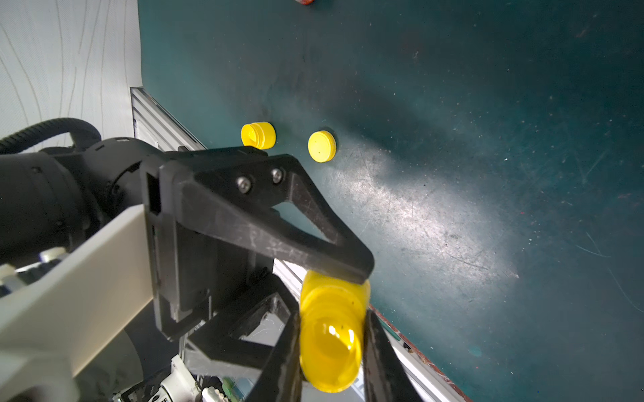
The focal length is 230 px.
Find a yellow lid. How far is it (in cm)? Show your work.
Pixel: (320, 140)
Opposite edges: (308, 150), (335, 143)
Size in the image = √((335 - 308)² + (150 - 143)²) = 28 px
Real size ≈ 3.4 cm
Distance from the camera = focal length · real size / size in the image = 230 · 3.4 / 28 = 27.9 cm
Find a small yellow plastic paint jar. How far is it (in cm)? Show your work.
Pixel: (332, 346)
Opposite edges: (300, 329), (363, 337)
Size in the image = √((363 - 300)² + (337 - 329)²) = 64 px
Real size ≈ 2.2 cm
Distance from the camera = focal length · real size / size in the image = 230 · 2.2 / 64 = 7.9 cm
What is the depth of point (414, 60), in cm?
19.9
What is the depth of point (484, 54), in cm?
17.2
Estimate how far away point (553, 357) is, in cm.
19.6
